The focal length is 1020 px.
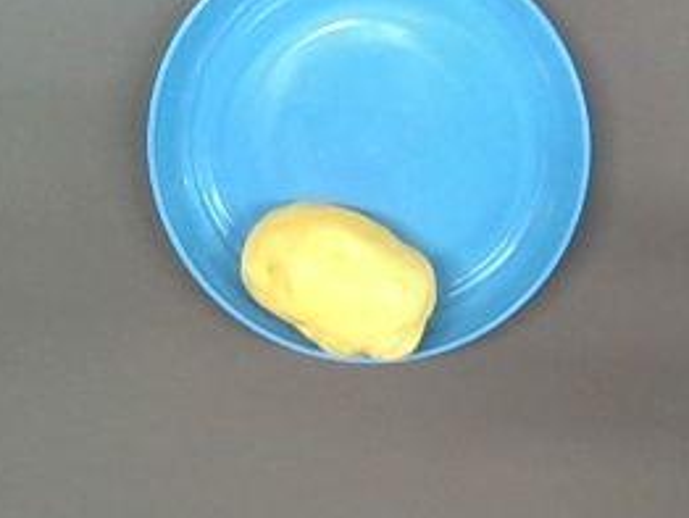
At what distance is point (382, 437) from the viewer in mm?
521

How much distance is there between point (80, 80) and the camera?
1.620 ft

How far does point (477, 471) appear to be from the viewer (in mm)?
520

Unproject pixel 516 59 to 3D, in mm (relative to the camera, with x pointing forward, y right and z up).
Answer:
(460, 80, 92)

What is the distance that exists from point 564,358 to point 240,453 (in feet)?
0.557

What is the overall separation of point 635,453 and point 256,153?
0.792 feet

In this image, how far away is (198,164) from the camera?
0.488m

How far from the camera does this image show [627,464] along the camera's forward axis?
51.1 centimetres

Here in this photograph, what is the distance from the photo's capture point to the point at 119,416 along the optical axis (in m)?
0.533

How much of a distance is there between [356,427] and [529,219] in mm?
139

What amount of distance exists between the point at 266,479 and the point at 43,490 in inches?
4.45

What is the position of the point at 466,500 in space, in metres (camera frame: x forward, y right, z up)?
(0.525, 0.064, -0.124)

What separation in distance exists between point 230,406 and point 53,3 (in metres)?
0.210

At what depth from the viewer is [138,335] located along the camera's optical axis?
20.52 inches

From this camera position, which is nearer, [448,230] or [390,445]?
[448,230]

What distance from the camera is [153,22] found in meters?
0.483

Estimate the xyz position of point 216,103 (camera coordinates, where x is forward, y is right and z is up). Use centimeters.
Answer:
(48.2, -5.8, 7.2)

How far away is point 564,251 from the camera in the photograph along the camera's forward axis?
46.2 centimetres

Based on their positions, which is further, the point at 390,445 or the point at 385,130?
the point at 390,445

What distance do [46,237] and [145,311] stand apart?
0.193ft
